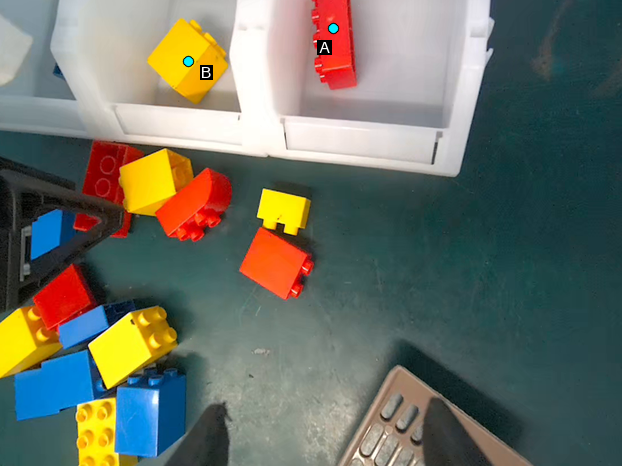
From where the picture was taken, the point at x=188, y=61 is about 268 mm away.
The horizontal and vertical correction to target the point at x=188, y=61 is 86 mm to the left and 54 mm up.
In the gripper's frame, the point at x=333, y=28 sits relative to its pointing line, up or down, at 74 mm up.
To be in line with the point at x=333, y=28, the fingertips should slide 14 mm to the right.
